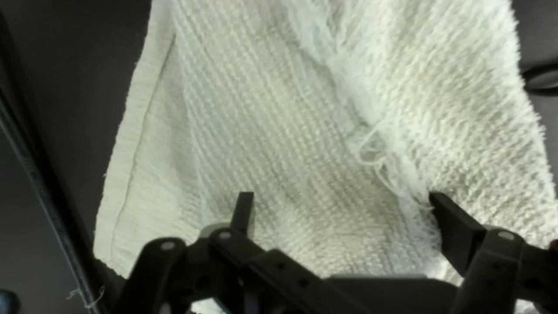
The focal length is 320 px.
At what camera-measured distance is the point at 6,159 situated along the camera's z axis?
0.634 feet

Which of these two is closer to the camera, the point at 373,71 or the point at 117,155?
the point at 373,71

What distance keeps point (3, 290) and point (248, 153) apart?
223 mm

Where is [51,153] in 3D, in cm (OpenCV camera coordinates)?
(-13.3, -0.3, 18.6)

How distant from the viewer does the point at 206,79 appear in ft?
0.462

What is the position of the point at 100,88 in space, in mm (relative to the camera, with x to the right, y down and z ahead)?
(-94, -37, 167)

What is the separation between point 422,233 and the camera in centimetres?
14.5

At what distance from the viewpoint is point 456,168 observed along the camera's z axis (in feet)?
0.464

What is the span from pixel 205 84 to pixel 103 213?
10.8 cm

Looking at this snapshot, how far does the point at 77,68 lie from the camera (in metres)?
0.166

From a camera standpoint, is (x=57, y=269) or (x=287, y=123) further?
(x=57, y=269)

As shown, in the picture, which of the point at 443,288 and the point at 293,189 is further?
the point at 293,189

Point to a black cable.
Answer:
(39, 183)

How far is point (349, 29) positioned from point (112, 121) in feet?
0.426

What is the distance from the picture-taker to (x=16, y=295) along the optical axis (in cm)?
23.0

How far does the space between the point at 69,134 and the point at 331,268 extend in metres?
0.161

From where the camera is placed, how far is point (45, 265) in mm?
214

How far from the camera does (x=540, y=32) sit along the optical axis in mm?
128
